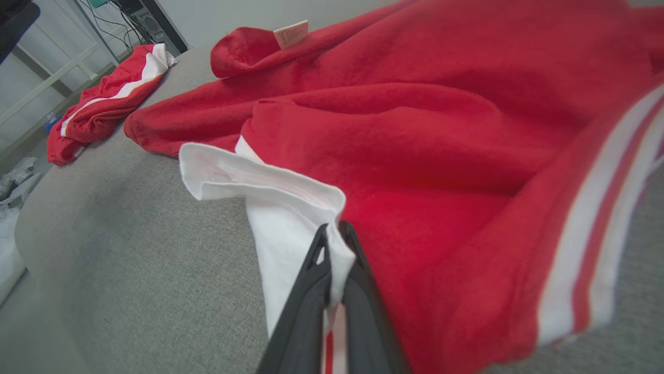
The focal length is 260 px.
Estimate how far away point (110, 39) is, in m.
1.77
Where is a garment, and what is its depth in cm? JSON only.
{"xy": [109, 100], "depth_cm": 32.7}
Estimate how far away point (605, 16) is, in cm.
9.3
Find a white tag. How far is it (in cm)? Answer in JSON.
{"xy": [293, 32], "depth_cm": 18.0}
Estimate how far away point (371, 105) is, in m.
0.15
